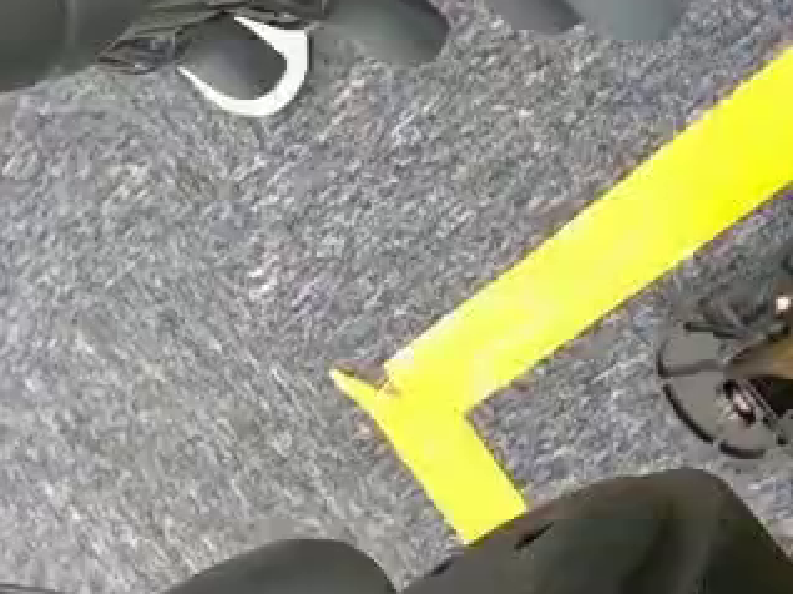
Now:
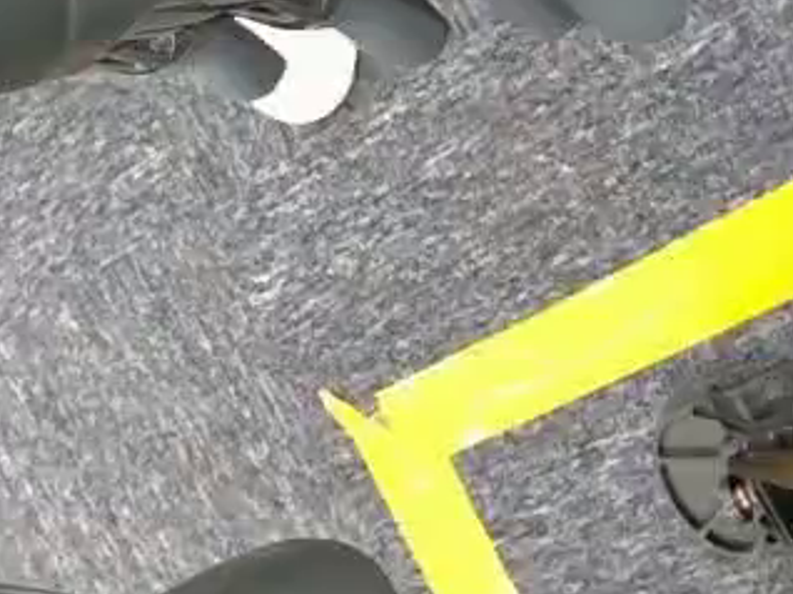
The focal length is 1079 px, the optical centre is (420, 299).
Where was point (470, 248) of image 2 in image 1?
[447, 207]
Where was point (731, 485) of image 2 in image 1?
[728, 390]
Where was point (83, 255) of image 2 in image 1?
[88, 280]
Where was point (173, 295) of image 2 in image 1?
[177, 304]
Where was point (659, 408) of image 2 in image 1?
[654, 330]
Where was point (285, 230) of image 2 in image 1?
[271, 222]
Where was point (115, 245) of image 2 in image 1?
[116, 265]
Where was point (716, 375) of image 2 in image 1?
[703, 289]
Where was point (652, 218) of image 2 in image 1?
[615, 146]
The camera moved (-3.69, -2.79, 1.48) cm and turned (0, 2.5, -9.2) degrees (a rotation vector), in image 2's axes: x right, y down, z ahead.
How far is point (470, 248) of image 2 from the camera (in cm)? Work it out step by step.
In image 1: (447, 207)
Lens distortion: small
With the camera's turn undone = (447, 207) rotated by (0, -2.5, 9.2) degrees = (414, 209)
Parallax in x = 414 - 470 = -56 px
Pixels from centre = 414 - 420 = -6 px
Depth = (focal length * move right - pixels from centre * move ahead) / parallax = (1079 * (-3.69) - (-6) * 1.48) / (-56) = (-3981.51 - (-8.88)) / (-56) = -3972.63 / (-56) = 70.9 cm
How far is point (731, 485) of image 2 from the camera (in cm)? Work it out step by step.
In image 1: (728, 390)
Lens distortion: small
With the camera's turn undone = (728, 390) rotated by (0, -2.5, 9.2) degrees = (660, 433)
Parallax in x = 660 - 731 = -71 px
Pixels from centre = 660 - 420 = 240 px
Depth = (focal length * move right - pixels from centre * move ahead) / parallax = (1079 * (-3.69) - 240 * 1.48) / (-71) = (-3981.51 - 355.2) / (-71) = -4336.71 / (-71) = 61.1 cm
